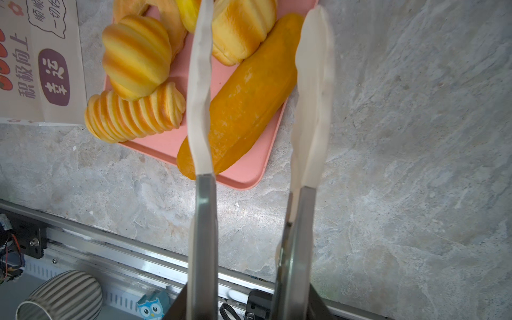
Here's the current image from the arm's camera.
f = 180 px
To move the fluted muffin-shaped bun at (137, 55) farther from the frame's centre, would a right or left pan of the camera help?
=> Right.
Which side edge of the image, right or left, would the fluted muffin-shaped bun reach first if pushed sideways along the shortest route out?
=> Left.
